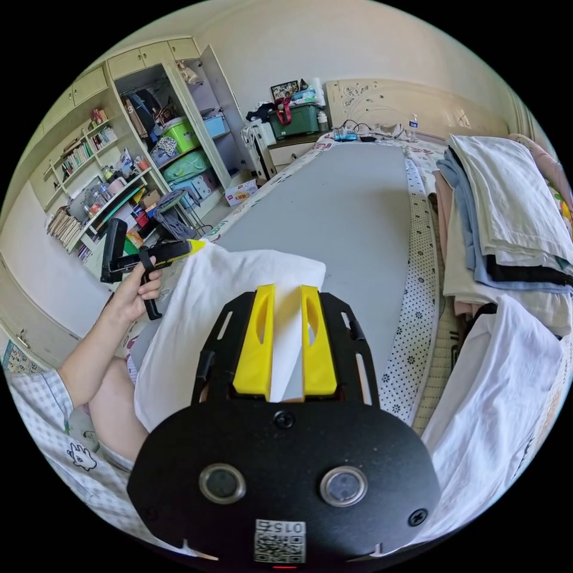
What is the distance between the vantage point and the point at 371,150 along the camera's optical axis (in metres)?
0.733

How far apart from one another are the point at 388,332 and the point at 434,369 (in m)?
0.096

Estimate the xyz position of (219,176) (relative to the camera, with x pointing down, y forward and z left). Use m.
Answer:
(-1.601, 1.868, 0.935)

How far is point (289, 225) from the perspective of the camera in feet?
1.356

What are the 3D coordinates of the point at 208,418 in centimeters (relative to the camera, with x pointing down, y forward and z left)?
(4.1, 4.4, 2.7)

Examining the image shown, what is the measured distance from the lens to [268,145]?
1479 millimetres

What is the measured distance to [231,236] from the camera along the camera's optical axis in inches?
18.31

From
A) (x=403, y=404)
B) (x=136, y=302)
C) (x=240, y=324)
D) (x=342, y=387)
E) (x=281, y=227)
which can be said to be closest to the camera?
(x=342, y=387)

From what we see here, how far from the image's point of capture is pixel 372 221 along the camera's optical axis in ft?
1.140

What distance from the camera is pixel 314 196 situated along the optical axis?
48.5 cm

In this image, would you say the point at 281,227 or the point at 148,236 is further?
the point at 148,236

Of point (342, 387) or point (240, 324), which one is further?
point (240, 324)

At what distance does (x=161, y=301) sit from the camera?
0.385m

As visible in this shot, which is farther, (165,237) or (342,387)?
(165,237)

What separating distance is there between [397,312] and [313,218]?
308 millimetres

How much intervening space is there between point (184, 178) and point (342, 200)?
2.312 metres

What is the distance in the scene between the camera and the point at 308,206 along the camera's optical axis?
450 millimetres

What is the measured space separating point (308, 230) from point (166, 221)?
1.845 m

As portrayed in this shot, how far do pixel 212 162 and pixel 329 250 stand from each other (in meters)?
2.408

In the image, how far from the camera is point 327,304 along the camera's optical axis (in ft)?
0.335

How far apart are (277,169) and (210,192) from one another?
1.117 metres

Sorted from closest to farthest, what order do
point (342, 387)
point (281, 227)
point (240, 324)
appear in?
point (342, 387), point (240, 324), point (281, 227)

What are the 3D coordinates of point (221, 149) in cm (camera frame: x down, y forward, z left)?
(-230.4, 199.0, 106.9)
